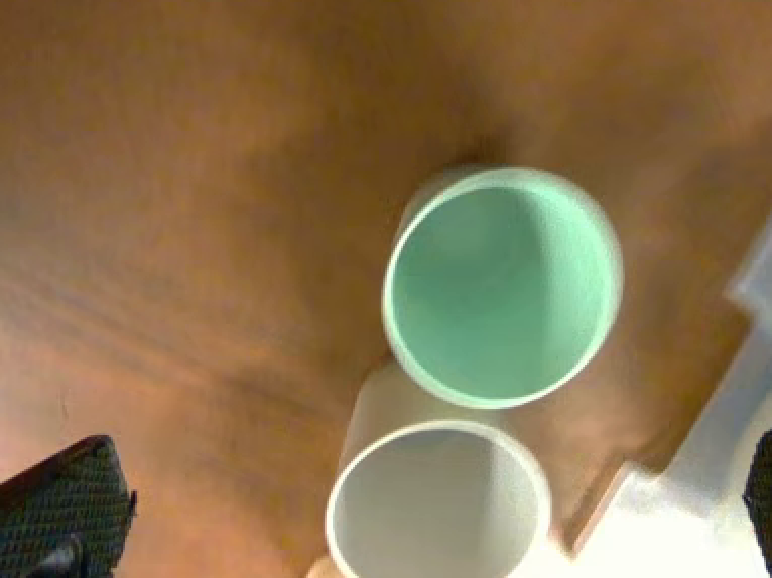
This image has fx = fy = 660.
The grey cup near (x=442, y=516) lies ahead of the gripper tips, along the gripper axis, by 12 centimeters.
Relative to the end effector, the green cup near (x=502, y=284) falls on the right.
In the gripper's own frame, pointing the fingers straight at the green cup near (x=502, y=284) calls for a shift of 3 centimeters right and 8 centimeters down.
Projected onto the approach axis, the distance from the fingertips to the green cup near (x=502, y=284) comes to 19 centimeters.
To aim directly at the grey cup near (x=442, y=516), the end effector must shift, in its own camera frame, down.
